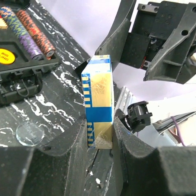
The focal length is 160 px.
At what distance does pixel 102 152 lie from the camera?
51.2 cm

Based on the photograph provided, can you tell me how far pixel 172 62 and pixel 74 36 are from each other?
63.3 cm

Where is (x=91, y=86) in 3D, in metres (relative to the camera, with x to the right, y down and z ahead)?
(-0.005, -0.008, 0.112)

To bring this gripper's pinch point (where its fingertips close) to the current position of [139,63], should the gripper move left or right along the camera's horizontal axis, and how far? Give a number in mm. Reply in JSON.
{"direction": "right", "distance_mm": 64}

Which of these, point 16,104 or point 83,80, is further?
point 16,104

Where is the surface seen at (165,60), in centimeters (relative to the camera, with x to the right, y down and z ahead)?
(8.3, -4.6, 19.5)

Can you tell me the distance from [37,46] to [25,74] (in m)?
0.089

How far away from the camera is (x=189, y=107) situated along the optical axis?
498mm

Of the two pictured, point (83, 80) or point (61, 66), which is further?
point (61, 66)

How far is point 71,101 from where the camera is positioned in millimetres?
530

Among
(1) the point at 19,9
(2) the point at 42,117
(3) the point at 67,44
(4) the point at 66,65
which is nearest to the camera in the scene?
(2) the point at 42,117

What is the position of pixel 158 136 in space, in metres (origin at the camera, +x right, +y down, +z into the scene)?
(0.318, 0.201, 0.830)

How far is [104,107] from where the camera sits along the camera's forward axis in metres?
0.118

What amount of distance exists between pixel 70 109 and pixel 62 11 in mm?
485

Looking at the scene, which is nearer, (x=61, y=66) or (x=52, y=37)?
(x=61, y=66)

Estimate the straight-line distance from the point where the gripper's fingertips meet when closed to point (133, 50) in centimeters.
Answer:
15.3

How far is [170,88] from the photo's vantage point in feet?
2.567

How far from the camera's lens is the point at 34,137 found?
1.243 feet

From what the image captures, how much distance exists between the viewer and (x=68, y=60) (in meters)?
0.635

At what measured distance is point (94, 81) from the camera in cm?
11.1

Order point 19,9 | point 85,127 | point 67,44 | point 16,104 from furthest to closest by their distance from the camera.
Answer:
point 67,44
point 19,9
point 16,104
point 85,127

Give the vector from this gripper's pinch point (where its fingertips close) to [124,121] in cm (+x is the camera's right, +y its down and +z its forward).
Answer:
(9.3, 6.5, 42.5)

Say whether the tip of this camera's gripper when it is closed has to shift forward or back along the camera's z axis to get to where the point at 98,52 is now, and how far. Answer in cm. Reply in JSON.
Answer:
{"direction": "forward", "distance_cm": 4.9}

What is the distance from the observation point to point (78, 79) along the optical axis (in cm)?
61.5

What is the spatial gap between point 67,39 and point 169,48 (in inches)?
23.68

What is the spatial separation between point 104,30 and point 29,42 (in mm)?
386
